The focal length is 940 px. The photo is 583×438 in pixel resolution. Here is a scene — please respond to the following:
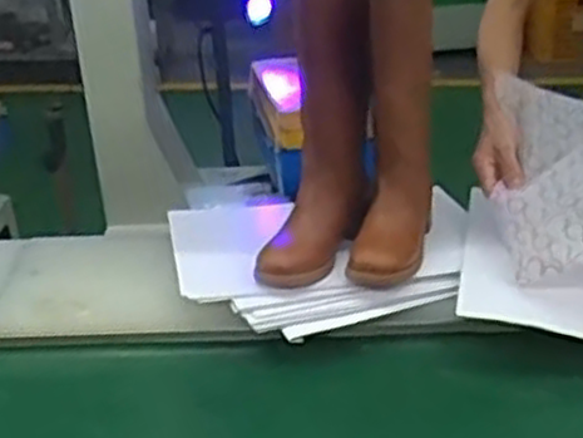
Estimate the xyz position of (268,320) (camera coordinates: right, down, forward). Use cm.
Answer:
(-3.0, 13.7, 126.3)

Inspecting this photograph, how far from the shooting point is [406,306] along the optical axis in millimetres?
1269

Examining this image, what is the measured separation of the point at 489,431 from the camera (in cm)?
115.8

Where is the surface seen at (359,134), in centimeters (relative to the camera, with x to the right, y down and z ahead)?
(9.9, -12.2, 136.0)

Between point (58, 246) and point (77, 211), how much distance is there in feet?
3.935

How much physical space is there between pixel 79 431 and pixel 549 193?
0.693 metres

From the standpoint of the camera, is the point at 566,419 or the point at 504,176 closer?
the point at 566,419

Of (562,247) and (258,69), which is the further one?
(258,69)

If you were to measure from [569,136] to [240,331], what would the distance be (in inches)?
22.87

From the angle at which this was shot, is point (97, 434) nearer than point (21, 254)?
Yes

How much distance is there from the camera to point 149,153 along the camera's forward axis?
1.716 meters

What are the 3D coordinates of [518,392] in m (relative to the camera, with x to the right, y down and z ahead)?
(0.289, 0.221, 1.173)

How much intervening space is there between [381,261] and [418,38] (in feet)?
1.032

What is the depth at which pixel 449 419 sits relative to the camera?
3.832 feet

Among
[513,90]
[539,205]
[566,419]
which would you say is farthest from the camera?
[513,90]

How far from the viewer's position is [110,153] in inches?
66.95

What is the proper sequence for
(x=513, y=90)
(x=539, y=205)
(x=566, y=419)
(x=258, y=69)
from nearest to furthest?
(x=566, y=419)
(x=539, y=205)
(x=513, y=90)
(x=258, y=69)

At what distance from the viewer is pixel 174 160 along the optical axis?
6.009 feet

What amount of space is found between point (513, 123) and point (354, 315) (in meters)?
0.398

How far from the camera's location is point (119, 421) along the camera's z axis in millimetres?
1167

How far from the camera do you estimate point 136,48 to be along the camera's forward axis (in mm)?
1640

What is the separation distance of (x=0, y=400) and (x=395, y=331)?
510 millimetres

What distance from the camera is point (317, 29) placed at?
1286mm
